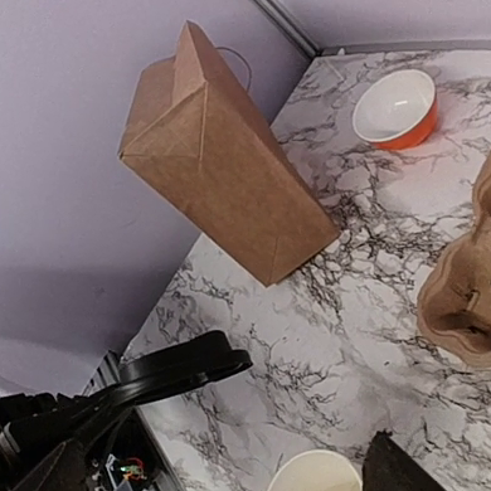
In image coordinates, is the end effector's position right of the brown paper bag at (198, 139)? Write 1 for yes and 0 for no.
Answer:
1
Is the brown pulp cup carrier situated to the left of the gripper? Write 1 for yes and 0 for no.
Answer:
0
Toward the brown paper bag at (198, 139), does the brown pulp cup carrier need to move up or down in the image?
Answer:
up
